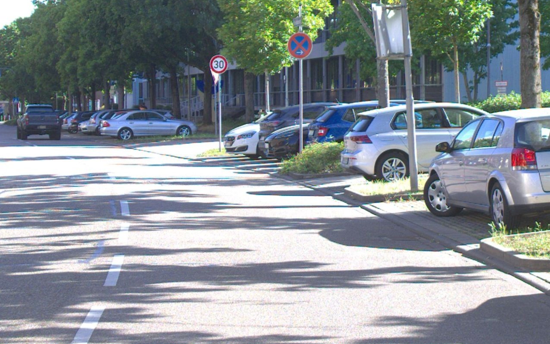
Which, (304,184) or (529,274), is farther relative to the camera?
(304,184)

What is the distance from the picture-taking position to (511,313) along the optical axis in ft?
37.7

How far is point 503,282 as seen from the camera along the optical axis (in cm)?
1350

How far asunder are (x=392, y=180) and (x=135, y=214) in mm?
6457

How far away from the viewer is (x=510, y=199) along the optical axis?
18.0 m

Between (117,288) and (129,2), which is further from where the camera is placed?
(129,2)

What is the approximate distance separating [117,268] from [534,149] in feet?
18.4

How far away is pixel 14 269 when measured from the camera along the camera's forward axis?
14.6 meters

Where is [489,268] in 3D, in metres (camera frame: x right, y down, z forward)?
(2.14, 0.95, 14.83)

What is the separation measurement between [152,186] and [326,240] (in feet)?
34.1

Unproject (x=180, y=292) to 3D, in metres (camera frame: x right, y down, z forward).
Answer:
(-0.80, 1.02, 12.56)

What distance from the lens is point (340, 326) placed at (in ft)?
35.0

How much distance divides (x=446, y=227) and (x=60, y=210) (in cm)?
610

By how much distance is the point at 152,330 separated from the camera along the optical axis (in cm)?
1045

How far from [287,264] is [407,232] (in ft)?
14.9

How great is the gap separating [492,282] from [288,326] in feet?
11.2

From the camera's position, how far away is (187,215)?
69.9 ft

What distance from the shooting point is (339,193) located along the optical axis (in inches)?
1048

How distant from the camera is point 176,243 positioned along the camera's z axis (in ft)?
56.1

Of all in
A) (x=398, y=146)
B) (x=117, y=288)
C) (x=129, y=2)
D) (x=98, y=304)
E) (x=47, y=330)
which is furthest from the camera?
(x=129, y=2)

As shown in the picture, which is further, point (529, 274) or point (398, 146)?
point (398, 146)

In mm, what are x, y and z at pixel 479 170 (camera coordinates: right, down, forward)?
(2646, -25, 19165)

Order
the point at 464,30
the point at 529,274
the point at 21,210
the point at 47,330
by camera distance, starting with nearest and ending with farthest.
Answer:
1. the point at 47,330
2. the point at 529,274
3. the point at 21,210
4. the point at 464,30
